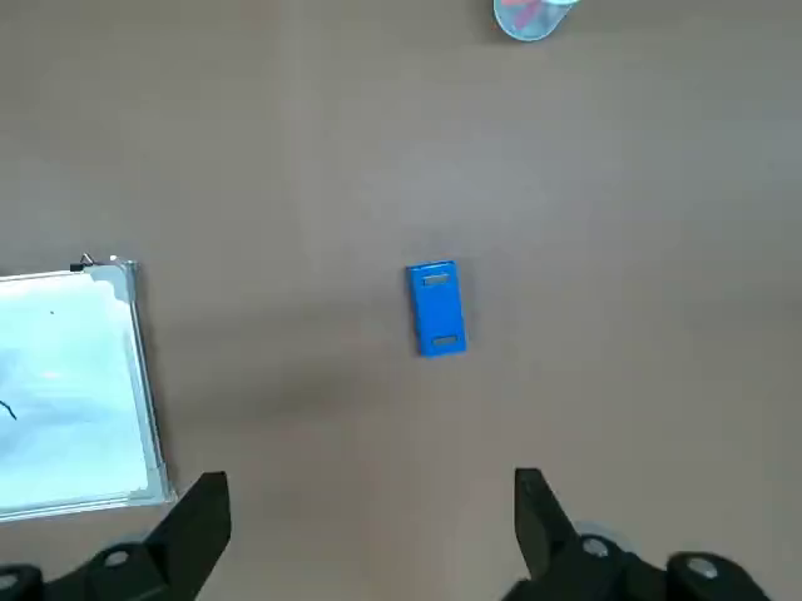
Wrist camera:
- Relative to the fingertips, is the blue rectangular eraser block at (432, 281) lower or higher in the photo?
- higher
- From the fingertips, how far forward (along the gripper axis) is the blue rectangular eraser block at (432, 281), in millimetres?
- roughly 408 mm
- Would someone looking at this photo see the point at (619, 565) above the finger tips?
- no
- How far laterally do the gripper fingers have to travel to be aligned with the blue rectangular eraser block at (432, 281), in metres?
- right by 0.042 m
